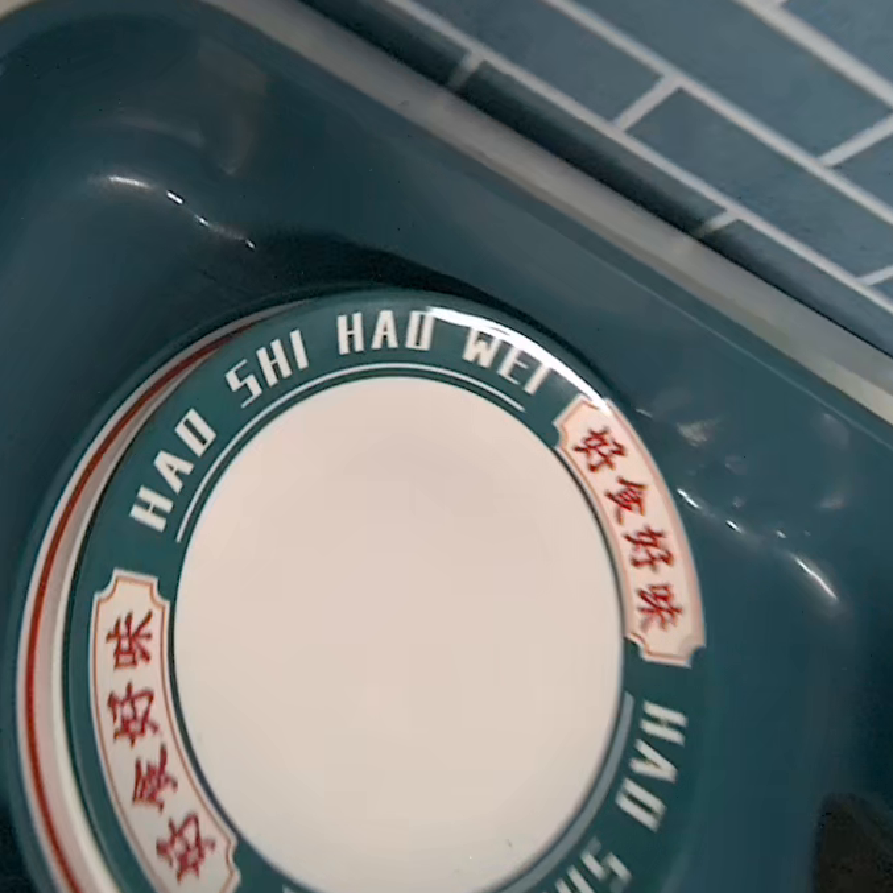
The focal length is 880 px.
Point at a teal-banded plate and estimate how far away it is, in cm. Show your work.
Position in the image: (360, 619)
Endpoints: (16, 665), (701, 665)
Size in the image = 701 - 16 = 685 px
True size ≈ 19.3 cm
Depth = focal length · true size / size in the image = 880 · 19.3 / 685 = 24.8 cm
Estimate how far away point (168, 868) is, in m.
0.214
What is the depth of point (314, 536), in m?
0.258
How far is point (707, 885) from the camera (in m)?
0.289
